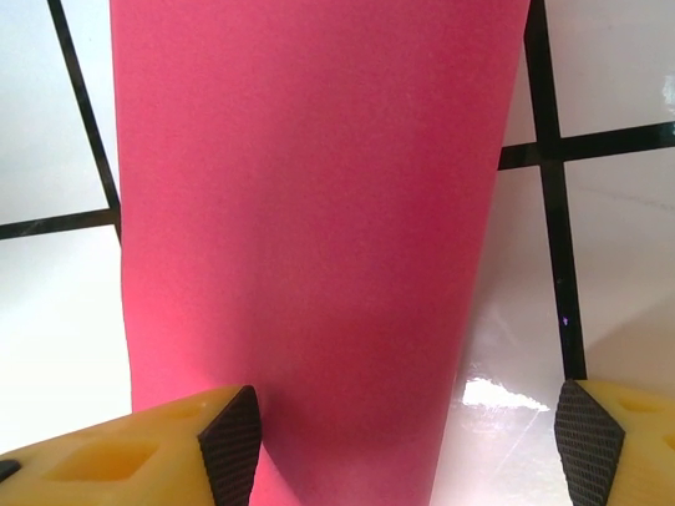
Q1. What's the left-right and up-down distance between where the gripper is pointing and the pink paper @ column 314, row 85 in centimetres? Tell me briefly.
A1. Roughly 1.7 centimetres to the left and 5.5 centimetres up.

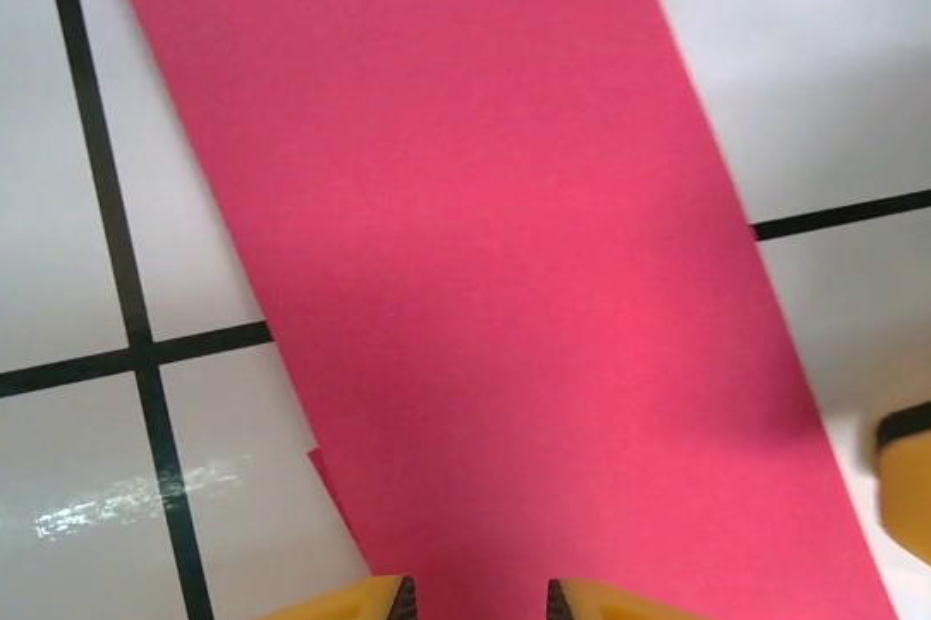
Q2. What's the left-right and up-down distance between where the gripper is pointing and the pink paper @ column 454, row 146 in centimetres? Tell me briefly.
A2. Roughly 0.5 centimetres to the left and 5.1 centimetres up.

